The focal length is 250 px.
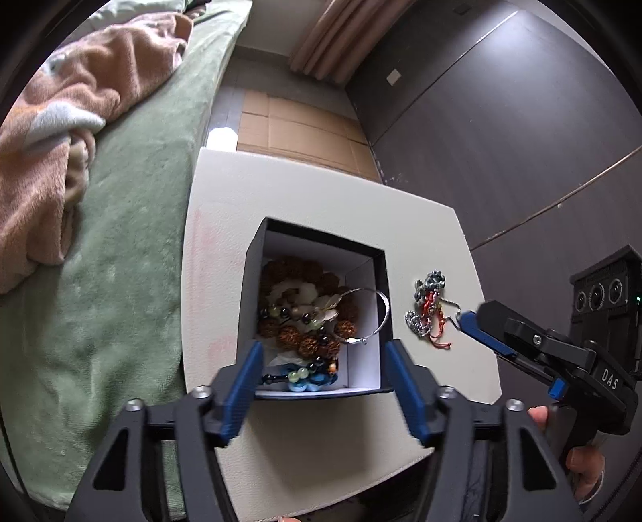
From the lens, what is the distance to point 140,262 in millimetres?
155

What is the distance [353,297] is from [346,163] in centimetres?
96.4

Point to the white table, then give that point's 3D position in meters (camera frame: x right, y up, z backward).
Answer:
(321, 192), at (-0.002, 0.098, -0.269)

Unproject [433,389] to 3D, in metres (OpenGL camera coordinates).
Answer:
(0.040, -0.041, -0.078)

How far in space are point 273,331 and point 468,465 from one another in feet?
0.482

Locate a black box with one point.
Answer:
[251,276]

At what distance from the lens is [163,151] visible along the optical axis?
191 millimetres

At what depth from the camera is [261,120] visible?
884 mm

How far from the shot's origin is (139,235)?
0.159m

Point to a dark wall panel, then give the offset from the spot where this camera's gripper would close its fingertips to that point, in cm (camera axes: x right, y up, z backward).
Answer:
(501, 140), offset (58.2, 48.6, -42.3)

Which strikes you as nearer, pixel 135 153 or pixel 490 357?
pixel 135 153

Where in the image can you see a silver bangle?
[377, 309]

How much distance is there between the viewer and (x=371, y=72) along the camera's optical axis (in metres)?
1.089

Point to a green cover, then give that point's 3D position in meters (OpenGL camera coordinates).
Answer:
(133, 240), at (-0.155, 0.031, -0.155)

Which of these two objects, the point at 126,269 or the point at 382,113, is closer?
the point at 126,269

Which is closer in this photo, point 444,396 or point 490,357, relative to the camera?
point 444,396

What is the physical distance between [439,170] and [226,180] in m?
0.853

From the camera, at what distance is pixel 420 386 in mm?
81

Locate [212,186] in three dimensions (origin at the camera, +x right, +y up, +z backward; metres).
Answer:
(-0.105, 0.087, -0.206)

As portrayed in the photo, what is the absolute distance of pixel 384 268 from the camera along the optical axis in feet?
0.631

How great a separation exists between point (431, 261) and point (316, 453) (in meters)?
0.278

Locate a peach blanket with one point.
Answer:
[60,133]

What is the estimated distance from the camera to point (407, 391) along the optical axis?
8.2 centimetres
